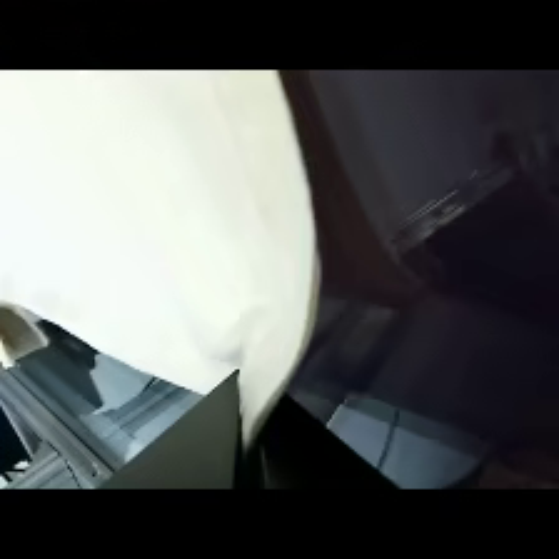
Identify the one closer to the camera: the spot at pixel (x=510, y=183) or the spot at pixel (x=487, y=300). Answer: The spot at pixel (x=510, y=183)
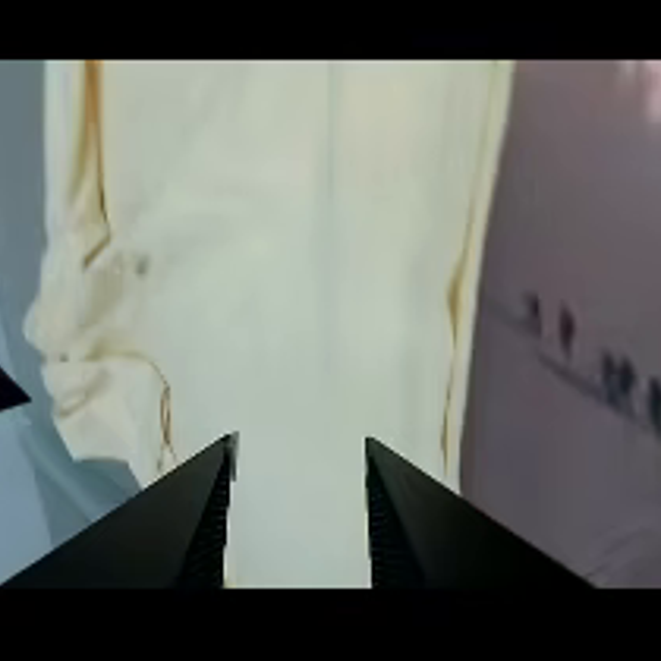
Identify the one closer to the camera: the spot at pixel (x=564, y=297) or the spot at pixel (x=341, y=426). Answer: The spot at pixel (x=564, y=297)
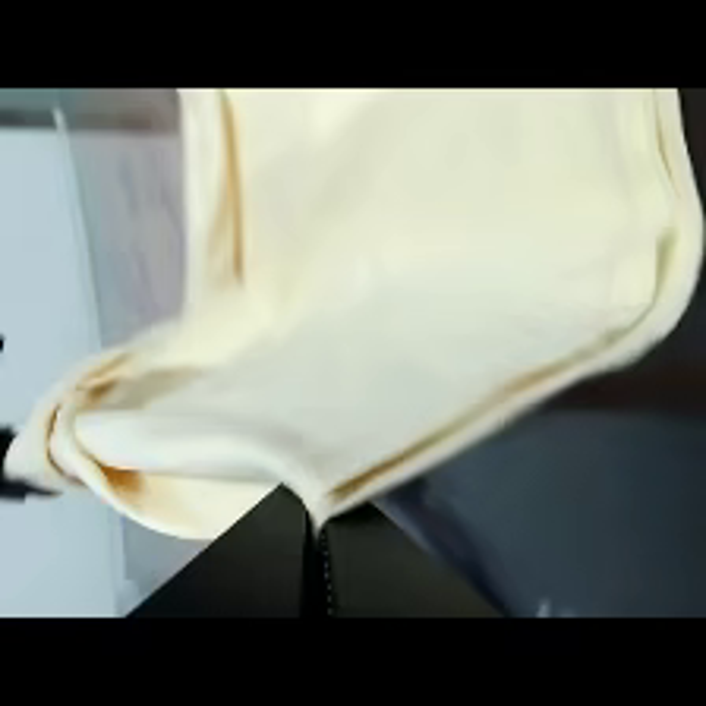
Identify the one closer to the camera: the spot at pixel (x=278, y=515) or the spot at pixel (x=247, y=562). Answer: The spot at pixel (x=247, y=562)
